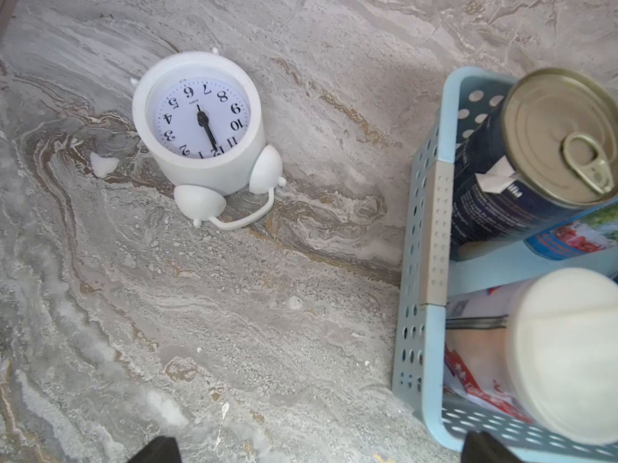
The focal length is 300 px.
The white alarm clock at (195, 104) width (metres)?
0.077 m

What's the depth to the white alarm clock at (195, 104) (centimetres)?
22.1 cm

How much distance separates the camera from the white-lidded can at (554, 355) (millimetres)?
119 mm

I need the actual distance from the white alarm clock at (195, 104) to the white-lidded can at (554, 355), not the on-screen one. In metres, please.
0.256 m

